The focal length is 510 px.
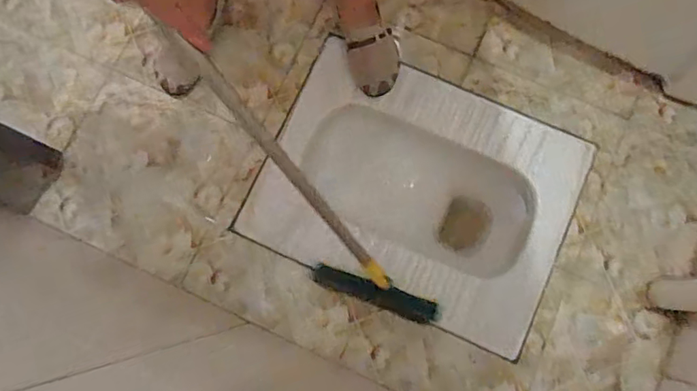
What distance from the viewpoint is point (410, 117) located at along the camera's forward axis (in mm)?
941

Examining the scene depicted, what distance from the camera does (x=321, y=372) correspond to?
33.57 inches

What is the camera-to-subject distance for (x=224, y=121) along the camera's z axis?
3.056 feet

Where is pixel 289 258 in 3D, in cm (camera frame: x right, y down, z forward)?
(-10.2, 10.8, 88.6)

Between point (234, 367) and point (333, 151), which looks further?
point (333, 151)

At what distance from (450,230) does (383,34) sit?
421 millimetres

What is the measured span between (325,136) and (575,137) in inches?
17.87

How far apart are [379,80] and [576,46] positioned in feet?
1.230

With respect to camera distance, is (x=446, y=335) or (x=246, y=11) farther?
(x=246, y=11)

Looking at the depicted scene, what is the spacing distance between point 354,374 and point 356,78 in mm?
518

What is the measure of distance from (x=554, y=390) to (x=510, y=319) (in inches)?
5.07

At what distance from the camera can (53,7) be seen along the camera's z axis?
39.50 inches

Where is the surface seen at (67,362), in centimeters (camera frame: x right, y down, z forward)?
(-40.9, 24.3, 74.9)

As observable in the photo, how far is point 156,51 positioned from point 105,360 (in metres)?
0.548

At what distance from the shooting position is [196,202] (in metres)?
0.919

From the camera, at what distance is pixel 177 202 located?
921mm

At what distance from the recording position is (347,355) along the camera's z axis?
0.863 meters

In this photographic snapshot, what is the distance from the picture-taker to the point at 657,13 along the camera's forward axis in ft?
2.757

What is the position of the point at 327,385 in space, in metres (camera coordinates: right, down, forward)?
(-0.034, 0.311, 0.843)

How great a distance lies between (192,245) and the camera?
2.968ft

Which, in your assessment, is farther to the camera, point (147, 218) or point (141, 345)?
point (147, 218)
